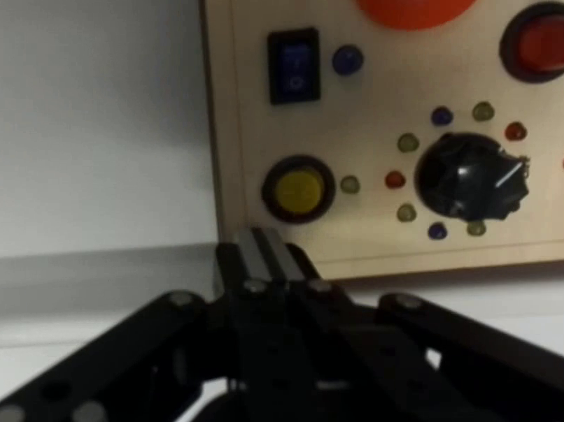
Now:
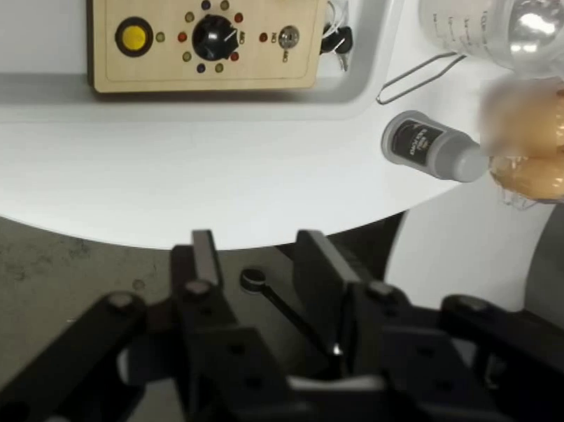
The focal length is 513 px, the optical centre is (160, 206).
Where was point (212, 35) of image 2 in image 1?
[459, 170]
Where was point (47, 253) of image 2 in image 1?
hidden
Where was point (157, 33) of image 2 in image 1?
[344, 179]
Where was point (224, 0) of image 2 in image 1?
[482, 102]
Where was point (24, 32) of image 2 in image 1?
[112, 193]
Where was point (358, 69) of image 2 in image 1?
out of view
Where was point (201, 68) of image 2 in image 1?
[437, 232]
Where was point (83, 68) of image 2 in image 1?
[212, 237]
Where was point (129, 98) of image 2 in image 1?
hidden
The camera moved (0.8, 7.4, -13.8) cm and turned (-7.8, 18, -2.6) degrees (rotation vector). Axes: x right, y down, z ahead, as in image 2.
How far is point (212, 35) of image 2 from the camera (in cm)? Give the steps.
Match in image 1: (459, 170)
Lens distortion: small
With the camera's turn undone = (459, 170) rotated by (7.8, -18, 2.6) degrees = (277, 116)
Disparity in y = 116 - 35 = 81 px
Pixels from centre = 116 - 206 = -90 px
Depth = (focal length × move down - pixels from centre × move ahead) / disparity = (513 × 7.4 - (-90) × (-13.8)) / 81 = (3796.2 - 1242) / 81 = 2554.2 / 81 = 31.5 cm
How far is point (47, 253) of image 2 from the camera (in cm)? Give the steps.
Match in image 1: hidden, so can't triangulate
Depth ≈ 120.6 cm
